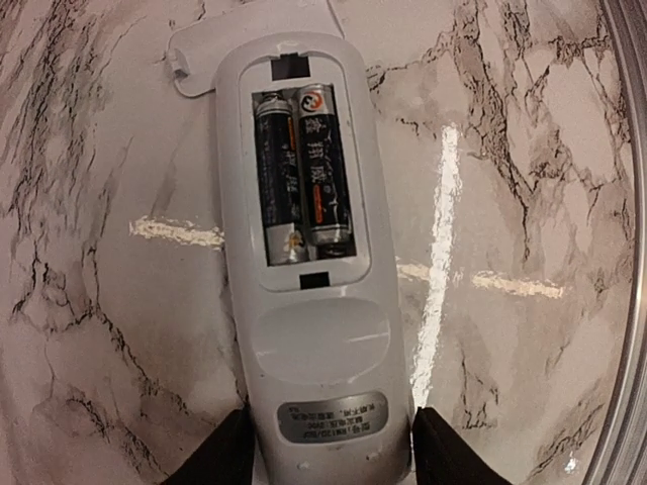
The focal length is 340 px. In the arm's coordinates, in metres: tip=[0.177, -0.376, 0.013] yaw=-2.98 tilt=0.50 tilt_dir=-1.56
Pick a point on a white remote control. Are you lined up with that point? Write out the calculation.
White remote control: pixel (315, 364)
Going straight down, the gripper lands at: (333, 426)
Error right in the picture ≈ -0.005 m
Error up in the picture ≈ 0.025 m
Picture right, in the arm's axes = (cos(yaw), sin(yaw)) = (cos(-2.98), sin(-2.98)) = (-0.987, -0.161)
Picture up, in the arm's axes = (-sin(yaw), cos(yaw)) = (0.161, -0.987)
Move = error right · picture right + error up · picture up = -0.005 · (-0.987, -0.161) + 0.025 · (0.161, -0.987) = (0.009, -0.024) m
Target = tip + move = (0.177, -0.376) + (0.009, -0.024) = (0.186, -0.400) m
Length of the move = √(0.009² + (-0.024)²) = 0.026 m
Lined up (within 0.02 m)? 0.026 ≥ 0.02, so no
